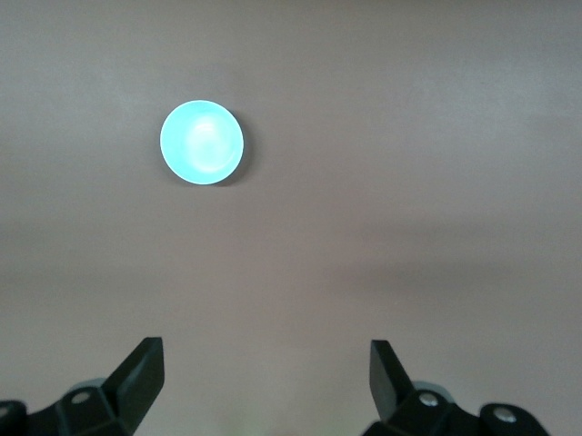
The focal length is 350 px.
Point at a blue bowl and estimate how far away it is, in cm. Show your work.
Pixel: (201, 136)
Endpoints: (160, 142), (243, 142)
Size in the image = 243 − 160 = 83 px
True size ≈ 12.1 cm
Distance from the camera = focal length × true size / size in the image = 350 × 12.1 / 83 = 51.0 cm
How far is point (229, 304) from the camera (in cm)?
59.7
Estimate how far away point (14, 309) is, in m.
0.59
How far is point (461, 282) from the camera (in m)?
0.60
